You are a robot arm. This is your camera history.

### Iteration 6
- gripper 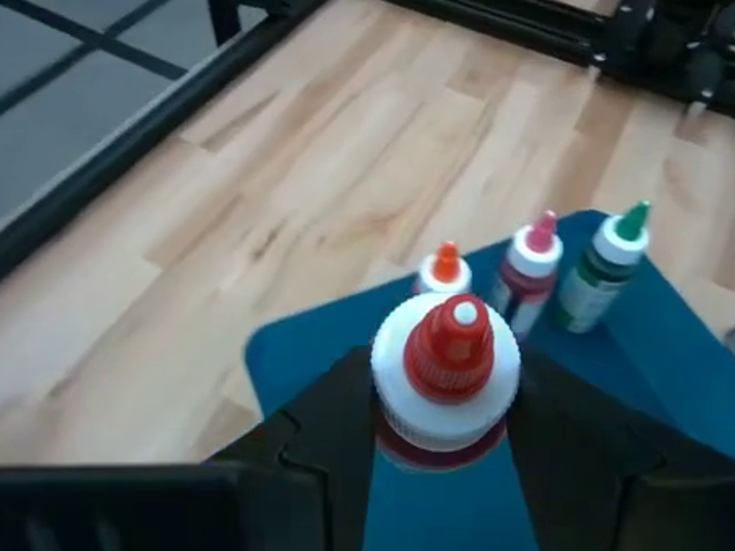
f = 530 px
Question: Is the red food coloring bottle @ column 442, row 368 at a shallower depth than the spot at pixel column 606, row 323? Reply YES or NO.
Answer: YES

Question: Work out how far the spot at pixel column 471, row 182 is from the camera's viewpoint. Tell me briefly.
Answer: About 455 mm.

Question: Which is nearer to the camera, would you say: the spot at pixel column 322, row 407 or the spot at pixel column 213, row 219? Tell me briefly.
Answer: That's the spot at pixel column 322, row 407.

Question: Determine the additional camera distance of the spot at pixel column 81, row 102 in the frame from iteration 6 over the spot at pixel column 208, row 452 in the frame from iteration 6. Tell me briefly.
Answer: Approximately 1393 mm.


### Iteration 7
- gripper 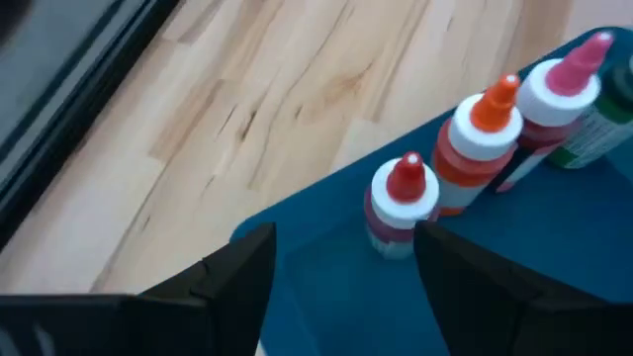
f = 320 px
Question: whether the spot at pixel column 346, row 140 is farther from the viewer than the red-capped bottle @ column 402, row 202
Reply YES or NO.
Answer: YES

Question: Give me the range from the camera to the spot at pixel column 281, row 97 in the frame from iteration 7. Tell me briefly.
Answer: I'd say 276 mm.

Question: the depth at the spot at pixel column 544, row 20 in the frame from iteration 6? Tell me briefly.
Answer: It's about 579 mm away.

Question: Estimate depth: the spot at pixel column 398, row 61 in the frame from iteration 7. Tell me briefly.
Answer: It's 271 mm away.

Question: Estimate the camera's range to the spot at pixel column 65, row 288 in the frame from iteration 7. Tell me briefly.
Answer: Roughly 243 mm.

